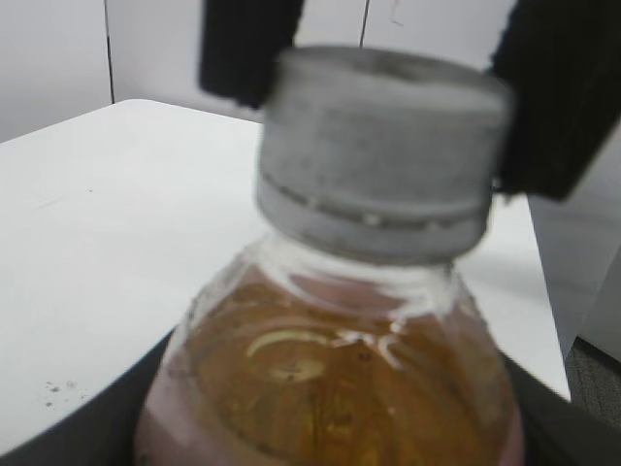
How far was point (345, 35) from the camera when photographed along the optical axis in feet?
2.09

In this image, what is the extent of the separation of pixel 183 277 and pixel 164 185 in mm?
175

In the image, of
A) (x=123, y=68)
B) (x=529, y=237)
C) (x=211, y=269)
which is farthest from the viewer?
(x=123, y=68)

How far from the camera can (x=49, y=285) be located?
359mm

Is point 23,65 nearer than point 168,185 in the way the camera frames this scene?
No

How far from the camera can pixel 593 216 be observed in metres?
0.64

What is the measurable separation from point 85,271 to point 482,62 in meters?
0.51

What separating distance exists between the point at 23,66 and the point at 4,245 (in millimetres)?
372

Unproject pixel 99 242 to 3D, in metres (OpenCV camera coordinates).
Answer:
(-0.184, 0.022, 0.419)

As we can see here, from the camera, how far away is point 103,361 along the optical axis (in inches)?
11.81

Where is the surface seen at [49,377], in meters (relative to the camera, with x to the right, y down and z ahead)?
(-0.154, 0.094, 0.284)

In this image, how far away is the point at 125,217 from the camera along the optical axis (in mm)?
461

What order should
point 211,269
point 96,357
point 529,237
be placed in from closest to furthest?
point 96,357 → point 211,269 → point 529,237

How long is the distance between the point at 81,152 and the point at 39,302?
29.1cm

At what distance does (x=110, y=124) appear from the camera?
26.69 inches

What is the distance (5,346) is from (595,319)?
111.9 cm

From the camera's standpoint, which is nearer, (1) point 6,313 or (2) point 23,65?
(1) point 6,313

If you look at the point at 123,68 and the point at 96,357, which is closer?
the point at 96,357

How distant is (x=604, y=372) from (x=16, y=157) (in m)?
1.30

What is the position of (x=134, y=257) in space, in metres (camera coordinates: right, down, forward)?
(-0.149, 0.034, 0.405)

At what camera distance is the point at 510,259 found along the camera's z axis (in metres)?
0.46

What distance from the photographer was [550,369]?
12.96 inches

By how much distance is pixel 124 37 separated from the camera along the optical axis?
761 millimetres
